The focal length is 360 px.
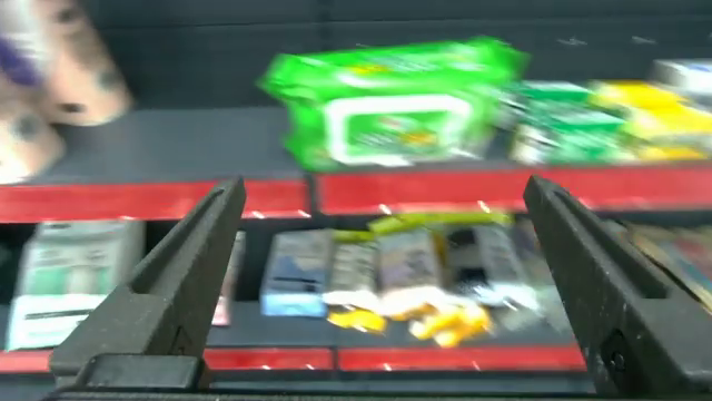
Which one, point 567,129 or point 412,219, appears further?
point 412,219

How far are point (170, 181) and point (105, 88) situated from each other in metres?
0.182

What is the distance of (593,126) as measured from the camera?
339 mm

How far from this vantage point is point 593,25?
557 mm

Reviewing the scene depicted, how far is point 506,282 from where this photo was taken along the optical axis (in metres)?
0.651

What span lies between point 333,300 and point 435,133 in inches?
18.33

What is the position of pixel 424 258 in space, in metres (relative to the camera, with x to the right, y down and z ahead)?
(0.137, 0.112, 0.708)

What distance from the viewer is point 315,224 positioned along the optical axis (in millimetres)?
823

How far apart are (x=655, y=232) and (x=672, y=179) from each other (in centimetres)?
63.8

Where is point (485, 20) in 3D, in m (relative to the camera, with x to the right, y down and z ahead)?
(0.200, -0.271, 0.552)

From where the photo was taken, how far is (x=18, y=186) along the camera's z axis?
0.379 m

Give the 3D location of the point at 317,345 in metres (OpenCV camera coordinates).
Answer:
(-0.066, 0.268, 0.681)

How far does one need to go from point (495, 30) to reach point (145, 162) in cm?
52.0

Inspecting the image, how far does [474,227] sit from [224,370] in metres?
0.567

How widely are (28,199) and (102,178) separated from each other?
83mm

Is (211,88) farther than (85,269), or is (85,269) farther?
(85,269)

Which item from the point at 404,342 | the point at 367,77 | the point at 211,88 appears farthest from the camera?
the point at 404,342

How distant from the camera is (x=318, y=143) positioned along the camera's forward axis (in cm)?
33.1

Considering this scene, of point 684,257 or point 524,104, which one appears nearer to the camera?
point 524,104

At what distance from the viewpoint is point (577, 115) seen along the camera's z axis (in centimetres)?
35.4

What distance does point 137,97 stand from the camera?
509 millimetres

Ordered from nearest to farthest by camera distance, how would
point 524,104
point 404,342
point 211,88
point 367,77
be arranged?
point 367,77 < point 524,104 < point 211,88 < point 404,342

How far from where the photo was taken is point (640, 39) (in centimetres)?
57.2
